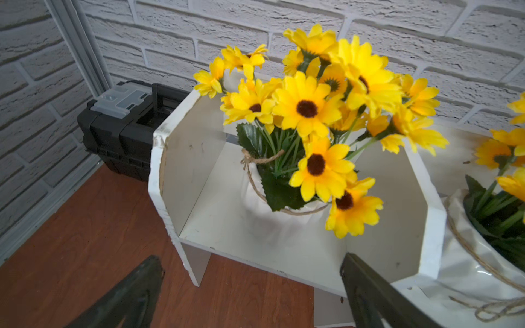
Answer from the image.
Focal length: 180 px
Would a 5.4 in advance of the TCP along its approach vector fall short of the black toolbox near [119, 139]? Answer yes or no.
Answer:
yes
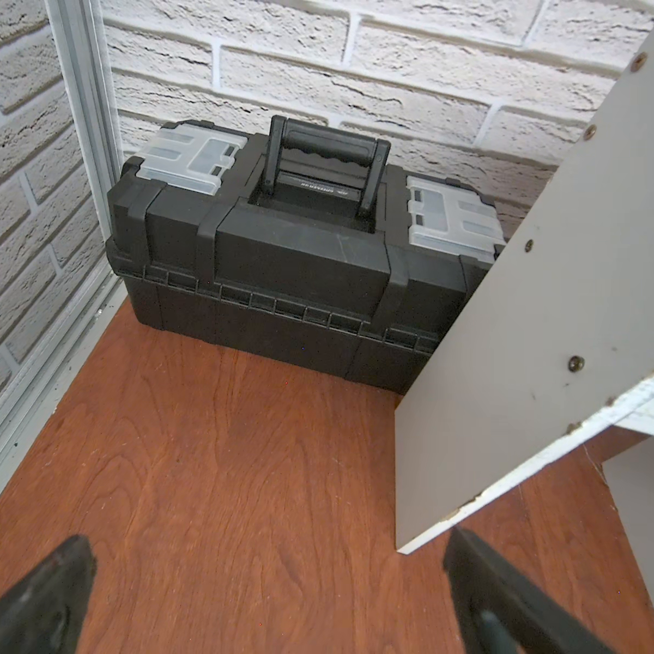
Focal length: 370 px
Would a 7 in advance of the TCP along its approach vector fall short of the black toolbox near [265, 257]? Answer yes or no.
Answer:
yes
